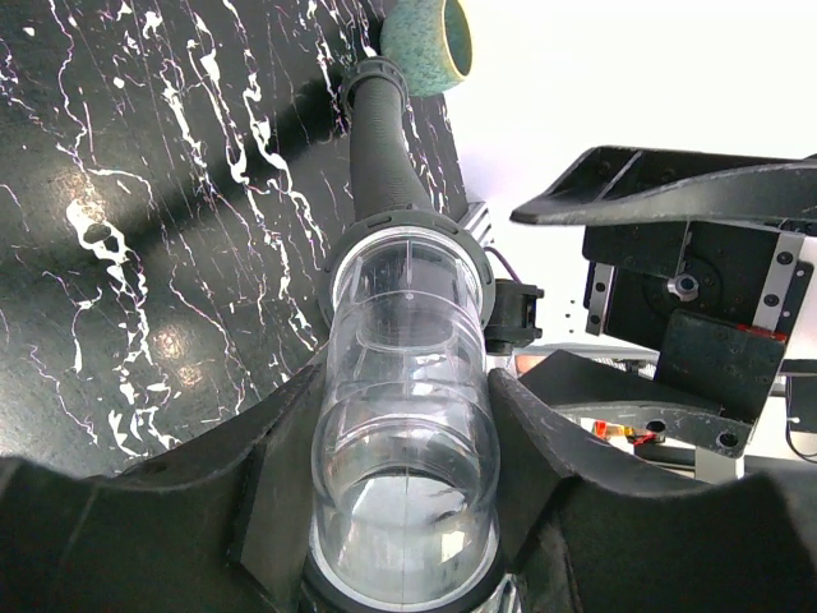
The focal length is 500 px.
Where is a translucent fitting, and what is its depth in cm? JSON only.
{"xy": [404, 446], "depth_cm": 10.4}
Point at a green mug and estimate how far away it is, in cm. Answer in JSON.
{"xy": [427, 32], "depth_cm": 53.3}
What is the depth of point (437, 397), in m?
0.11
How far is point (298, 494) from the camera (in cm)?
10.2
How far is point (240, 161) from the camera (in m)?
0.39
